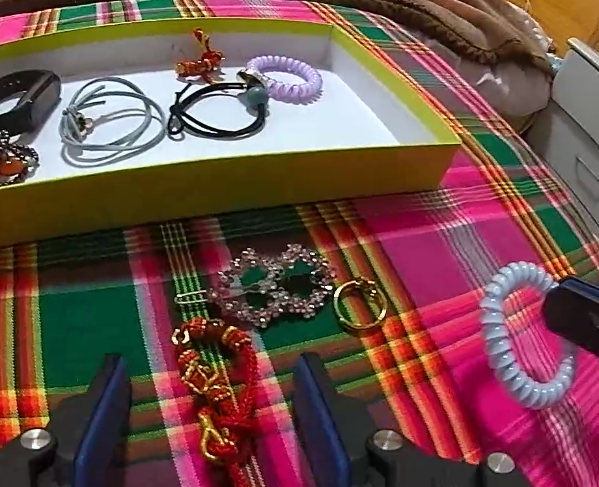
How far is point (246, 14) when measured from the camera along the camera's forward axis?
1.100 feet

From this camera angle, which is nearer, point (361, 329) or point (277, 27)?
point (361, 329)

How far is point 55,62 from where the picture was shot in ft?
0.664

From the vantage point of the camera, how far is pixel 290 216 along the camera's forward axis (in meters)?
0.178

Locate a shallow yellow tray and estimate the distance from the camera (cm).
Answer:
[151,195], 14.1 cm

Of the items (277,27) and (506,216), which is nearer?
(506,216)

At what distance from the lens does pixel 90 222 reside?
5.46 inches

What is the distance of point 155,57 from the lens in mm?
233

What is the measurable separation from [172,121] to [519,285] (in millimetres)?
177

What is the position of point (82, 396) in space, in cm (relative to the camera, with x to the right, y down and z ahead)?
(-5.1, 3.8, 8.1)

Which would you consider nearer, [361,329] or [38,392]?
[38,392]

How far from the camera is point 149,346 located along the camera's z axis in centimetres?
12.4

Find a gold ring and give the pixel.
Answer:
(357,306)

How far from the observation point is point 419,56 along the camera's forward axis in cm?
36.1

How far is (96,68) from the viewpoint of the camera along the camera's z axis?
0.218m

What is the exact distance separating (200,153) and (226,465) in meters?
0.140

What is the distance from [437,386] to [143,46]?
0.829 feet

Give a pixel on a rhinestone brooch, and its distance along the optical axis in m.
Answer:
(275,290), 0.142 m

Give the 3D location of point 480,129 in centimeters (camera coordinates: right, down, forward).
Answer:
(14.9, -9.0, 29.2)

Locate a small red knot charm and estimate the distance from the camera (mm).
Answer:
(203, 62), 228 mm

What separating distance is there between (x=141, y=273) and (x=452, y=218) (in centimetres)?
16.1

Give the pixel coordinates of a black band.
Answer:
[14, 104]

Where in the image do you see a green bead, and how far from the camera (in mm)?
[254,98], 217 mm
